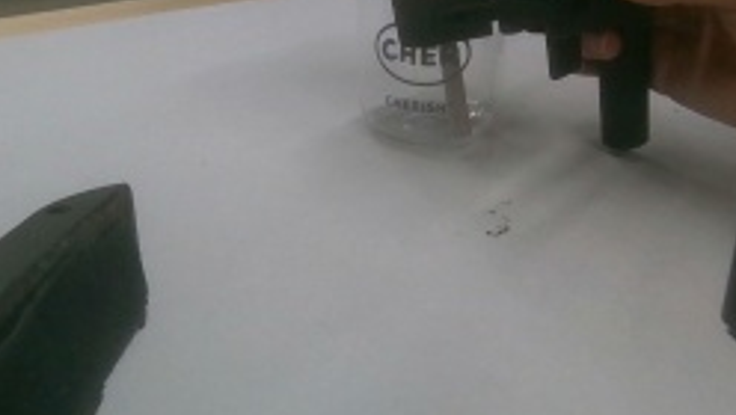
[INFO] closest to lens, the point at 681,137 or the point at 170,392: the point at 170,392
[INFO] foreground pick, the point at 568,247 vs the point at 464,117: the point at 568,247
[INFO] the point at 102,60 camera range: 377 millimetres
[INFO] sensor-to-point at 678,235 distance: 280 millimetres
[INFO] true distance the point at 678,235 to the point at 102,60: 324 millimetres
[INFO] the point at 624,66 distance from lens: 302 millimetres
